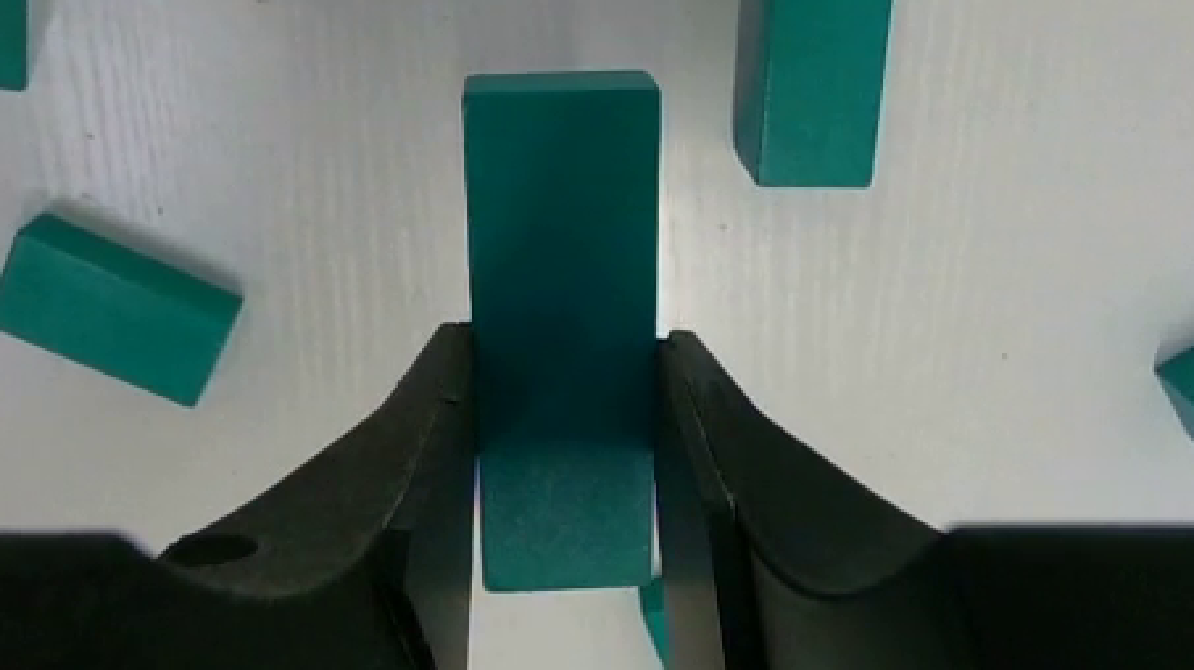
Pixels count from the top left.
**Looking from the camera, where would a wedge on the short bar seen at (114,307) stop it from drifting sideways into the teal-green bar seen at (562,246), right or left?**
Right.

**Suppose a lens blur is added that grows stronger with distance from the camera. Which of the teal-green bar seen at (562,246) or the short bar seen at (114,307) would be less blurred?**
The teal-green bar.

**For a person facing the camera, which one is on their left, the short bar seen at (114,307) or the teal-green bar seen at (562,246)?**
The teal-green bar.

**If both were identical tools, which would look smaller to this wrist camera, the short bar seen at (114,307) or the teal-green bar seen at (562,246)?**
The short bar.

